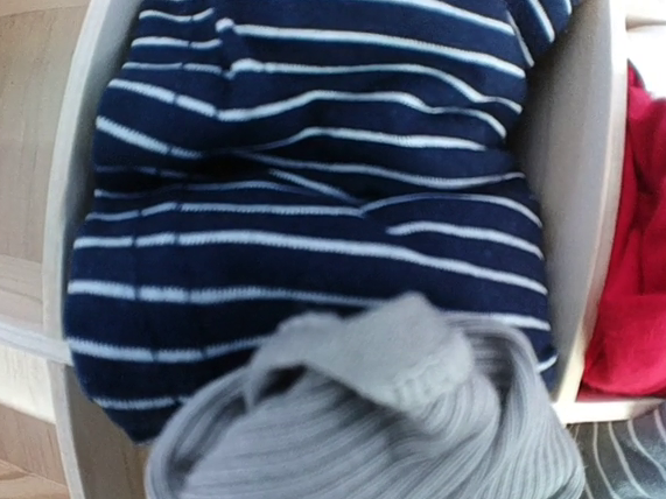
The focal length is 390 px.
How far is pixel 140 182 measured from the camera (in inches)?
1.96

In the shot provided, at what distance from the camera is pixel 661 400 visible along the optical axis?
0.181ft

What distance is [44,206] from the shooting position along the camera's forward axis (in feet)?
0.31

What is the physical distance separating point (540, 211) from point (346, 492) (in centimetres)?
6.1

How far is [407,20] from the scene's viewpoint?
0.04 metres

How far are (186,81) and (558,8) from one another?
60 millimetres

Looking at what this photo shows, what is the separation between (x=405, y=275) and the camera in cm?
4.6

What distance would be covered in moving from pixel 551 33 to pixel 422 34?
30mm

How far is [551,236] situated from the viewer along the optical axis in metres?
0.07

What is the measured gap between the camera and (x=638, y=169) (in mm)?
52

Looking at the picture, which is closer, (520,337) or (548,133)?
(520,337)

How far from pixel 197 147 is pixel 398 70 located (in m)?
0.03

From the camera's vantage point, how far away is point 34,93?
0.09m

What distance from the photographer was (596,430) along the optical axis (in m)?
0.07

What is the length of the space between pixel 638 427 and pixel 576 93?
0.218ft

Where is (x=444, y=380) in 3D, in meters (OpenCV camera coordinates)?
(0.011, 0.013, 0.036)

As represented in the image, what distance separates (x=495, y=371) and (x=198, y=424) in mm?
35

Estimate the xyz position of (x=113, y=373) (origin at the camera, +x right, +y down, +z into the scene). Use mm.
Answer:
(-28, 15, 43)

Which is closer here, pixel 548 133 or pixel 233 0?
pixel 233 0

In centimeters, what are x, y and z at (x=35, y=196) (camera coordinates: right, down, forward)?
(-8.8, -1.7, 9.3)

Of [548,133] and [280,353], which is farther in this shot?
[548,133]
